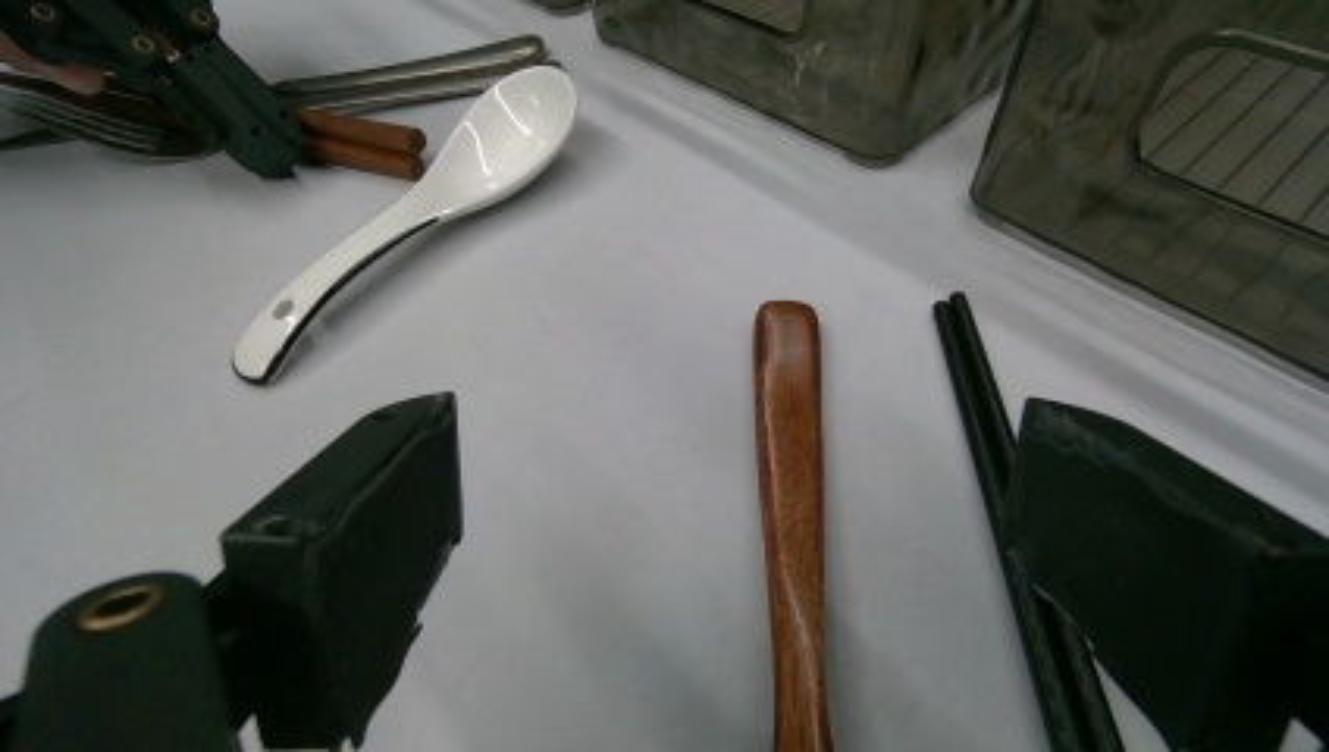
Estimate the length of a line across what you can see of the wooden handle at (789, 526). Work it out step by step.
Physical size ≈ 1.1 cm
Edges: (766, 527), (822, 525)
Size in the image = √((822 - 766)² + (527 - 525)²) = 56 px
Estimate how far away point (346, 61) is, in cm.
29.3
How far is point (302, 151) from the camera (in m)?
0.239
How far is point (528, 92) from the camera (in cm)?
22.2
